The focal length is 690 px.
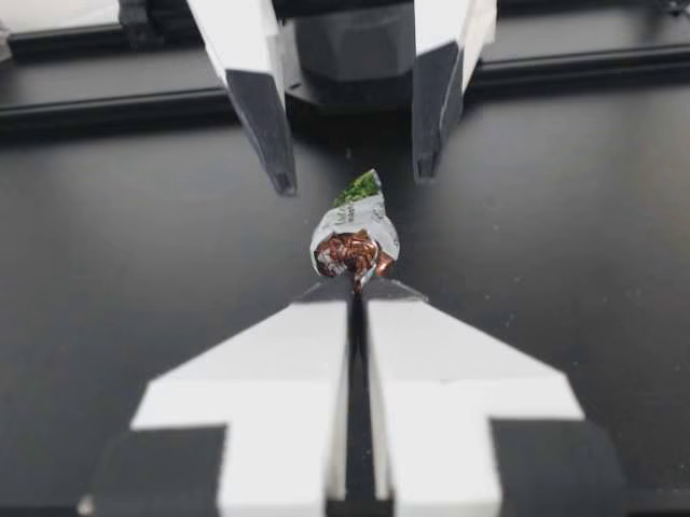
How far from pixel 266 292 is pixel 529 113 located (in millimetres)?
274

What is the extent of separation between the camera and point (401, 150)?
0.542 m

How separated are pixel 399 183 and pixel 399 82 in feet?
0.372

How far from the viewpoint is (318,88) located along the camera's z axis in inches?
22.96

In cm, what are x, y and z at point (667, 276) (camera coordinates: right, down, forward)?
(18.1, 1.3, 41.2)

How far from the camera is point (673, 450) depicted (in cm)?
32.7

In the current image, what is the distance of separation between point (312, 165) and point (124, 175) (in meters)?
0.154

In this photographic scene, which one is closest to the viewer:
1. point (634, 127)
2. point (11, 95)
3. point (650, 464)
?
point (650, 464)

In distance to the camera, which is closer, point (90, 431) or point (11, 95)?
point (90, 431)

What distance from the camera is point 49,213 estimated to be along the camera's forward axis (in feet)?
1.726

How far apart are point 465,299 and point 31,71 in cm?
56.2

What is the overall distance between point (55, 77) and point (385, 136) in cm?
37.8

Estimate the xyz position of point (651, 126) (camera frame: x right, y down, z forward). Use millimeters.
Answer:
(221, -100, 533)

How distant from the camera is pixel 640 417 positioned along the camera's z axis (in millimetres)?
342

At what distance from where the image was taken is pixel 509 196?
0.485 meters

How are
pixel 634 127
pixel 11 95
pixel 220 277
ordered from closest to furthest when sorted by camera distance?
1. pixel 220 277
2. pixel 634 127
3. pixel 11 95

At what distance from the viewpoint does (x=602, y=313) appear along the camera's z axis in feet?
1.295

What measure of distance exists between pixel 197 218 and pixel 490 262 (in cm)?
21.4

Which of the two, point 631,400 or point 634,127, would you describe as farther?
point 634,127

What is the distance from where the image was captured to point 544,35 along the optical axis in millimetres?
667

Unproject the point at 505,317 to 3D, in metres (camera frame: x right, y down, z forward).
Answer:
(0.081, 0.036, 0.401)

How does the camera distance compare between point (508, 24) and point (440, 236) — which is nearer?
point (440, 236)

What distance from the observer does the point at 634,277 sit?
414mm
